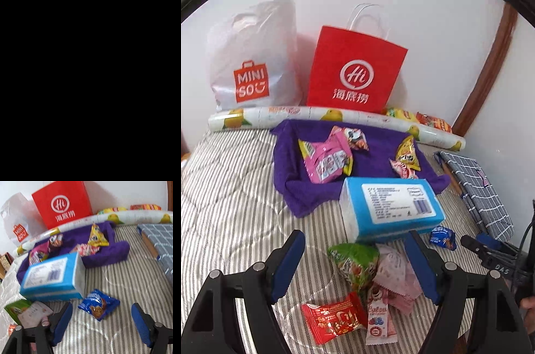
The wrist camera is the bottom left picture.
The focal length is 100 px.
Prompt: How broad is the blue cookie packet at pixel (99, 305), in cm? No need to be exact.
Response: 5

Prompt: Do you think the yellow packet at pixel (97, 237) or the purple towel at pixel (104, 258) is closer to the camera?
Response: purple towel

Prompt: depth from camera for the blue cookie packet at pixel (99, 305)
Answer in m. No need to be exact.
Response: 0.17

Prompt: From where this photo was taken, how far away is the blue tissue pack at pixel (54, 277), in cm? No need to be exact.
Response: 17

